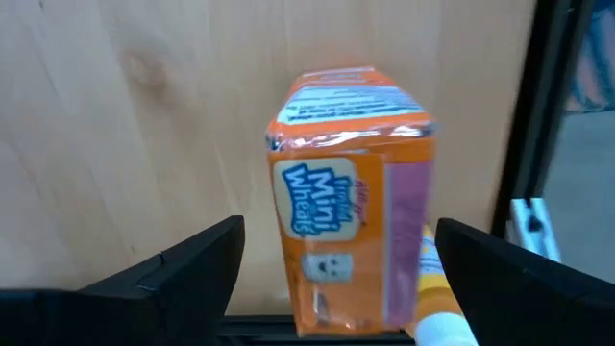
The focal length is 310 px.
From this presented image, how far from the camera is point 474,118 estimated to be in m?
0.192

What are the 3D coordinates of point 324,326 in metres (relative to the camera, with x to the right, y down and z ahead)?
(0.004, 0.047, 0.096)

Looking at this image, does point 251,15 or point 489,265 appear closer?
point 489,265

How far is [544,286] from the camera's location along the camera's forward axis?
0.203ft

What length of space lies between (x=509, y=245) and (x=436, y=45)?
0.133 m

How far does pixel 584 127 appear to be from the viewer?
0.652m

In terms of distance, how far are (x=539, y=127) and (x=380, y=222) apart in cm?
17.2

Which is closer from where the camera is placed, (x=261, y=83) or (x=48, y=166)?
(x=261, y=83)

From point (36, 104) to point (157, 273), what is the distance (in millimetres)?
208

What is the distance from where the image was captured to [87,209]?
0.760ft

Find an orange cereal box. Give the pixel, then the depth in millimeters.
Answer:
(350, 192), 75 millimeters

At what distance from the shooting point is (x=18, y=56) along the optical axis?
186mm

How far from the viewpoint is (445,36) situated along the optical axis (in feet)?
0.566

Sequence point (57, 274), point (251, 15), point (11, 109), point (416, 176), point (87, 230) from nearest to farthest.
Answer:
point (416, 176) → point (251, 15) → point (11, 109) → point (87, 230) → point (57, 274)

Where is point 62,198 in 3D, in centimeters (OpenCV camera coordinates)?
(-18.4, 1.7, 22.9)

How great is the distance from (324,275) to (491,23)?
16.9cm

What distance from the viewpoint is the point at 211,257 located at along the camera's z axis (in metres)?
0.081

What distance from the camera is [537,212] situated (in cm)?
20.7
